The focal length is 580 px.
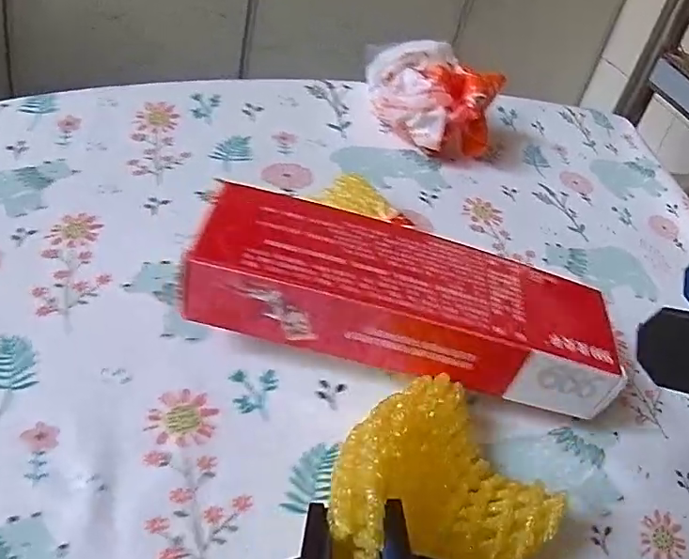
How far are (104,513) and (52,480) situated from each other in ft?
0.06

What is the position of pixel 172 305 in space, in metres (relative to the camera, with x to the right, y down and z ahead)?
(-0.058, 0.008, 0.192)

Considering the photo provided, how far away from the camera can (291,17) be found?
0.92m

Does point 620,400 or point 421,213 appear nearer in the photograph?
point 620,400

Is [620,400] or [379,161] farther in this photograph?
[379,161]

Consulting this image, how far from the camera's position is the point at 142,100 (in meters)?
0.27

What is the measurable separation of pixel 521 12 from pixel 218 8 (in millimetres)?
579

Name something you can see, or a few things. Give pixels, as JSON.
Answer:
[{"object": "yellow foam net", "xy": [437, 478]}]

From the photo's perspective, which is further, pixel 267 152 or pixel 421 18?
pixel 421 18

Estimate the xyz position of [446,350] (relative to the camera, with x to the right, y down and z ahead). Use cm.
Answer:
(3.0, 2.0, 16.6)

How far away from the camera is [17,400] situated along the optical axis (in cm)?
15.3

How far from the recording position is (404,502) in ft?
0.41

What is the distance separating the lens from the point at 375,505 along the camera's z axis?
11.5 centimetres

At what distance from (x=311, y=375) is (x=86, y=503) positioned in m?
0.08

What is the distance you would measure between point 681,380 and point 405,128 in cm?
20.7

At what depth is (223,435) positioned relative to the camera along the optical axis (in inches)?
6.32

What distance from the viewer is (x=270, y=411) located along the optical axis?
0.557 ft

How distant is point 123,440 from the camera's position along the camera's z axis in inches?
5.99
